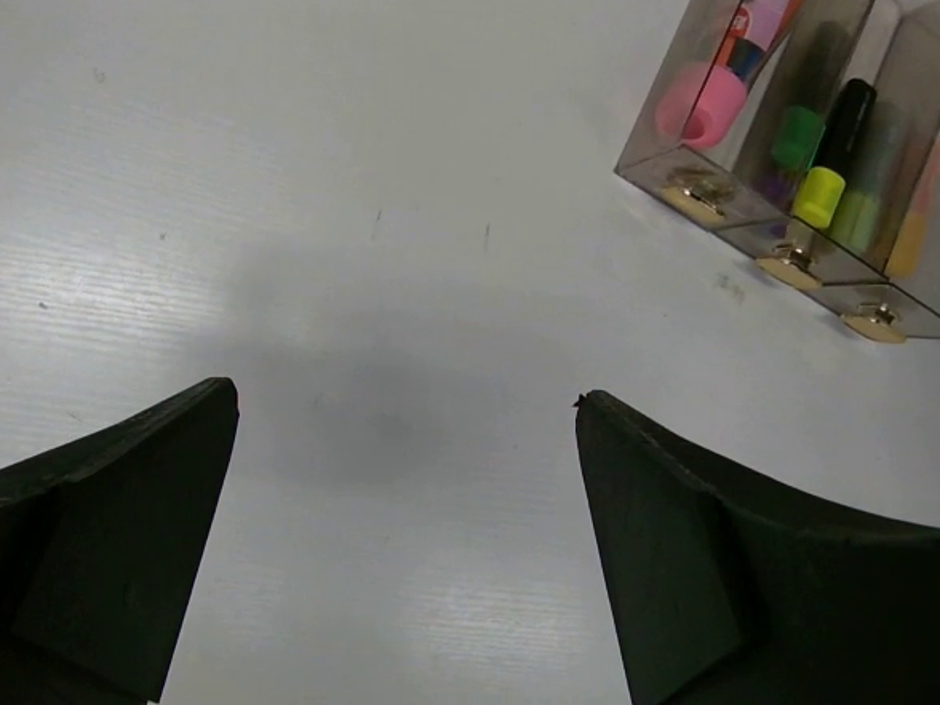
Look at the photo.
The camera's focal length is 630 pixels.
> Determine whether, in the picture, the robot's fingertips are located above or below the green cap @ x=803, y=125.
below
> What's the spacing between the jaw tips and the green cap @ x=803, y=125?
14.2 inches
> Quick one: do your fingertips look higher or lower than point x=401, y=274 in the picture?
lower
